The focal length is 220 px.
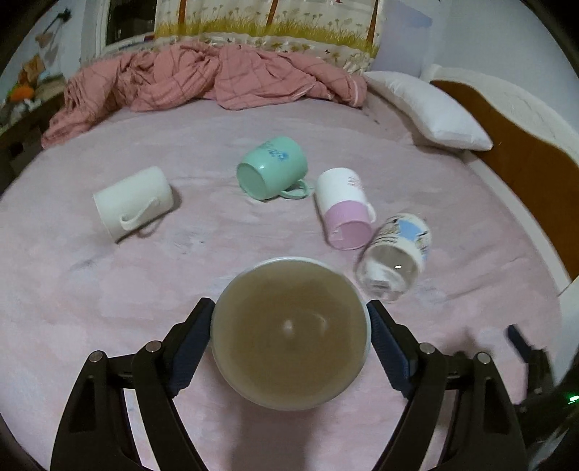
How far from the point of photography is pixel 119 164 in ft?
1.256

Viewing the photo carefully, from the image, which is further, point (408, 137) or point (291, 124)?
point (408, 137)

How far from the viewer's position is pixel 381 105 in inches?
34.00

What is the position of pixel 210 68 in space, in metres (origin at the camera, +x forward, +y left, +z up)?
(0.664, 0.322, 0.707)

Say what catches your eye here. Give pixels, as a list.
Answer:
- cup (290,333)

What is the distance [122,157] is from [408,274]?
627 millimetres

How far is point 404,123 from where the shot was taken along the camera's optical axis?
0.755 m

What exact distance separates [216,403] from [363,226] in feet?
0.853

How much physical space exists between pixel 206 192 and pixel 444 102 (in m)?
0.912

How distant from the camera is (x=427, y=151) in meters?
0.707

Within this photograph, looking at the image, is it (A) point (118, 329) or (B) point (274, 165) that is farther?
(B) point (274, 165)

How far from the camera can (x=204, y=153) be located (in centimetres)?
44.6

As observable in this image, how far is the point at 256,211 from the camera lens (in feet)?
1.126

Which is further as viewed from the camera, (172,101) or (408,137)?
(408,137)

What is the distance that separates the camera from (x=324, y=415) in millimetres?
157

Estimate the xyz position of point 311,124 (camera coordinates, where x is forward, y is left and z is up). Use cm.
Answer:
(63.9, -7.1, 37.4)

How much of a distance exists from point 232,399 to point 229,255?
0.172 metres

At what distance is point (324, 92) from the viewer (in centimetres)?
87.2
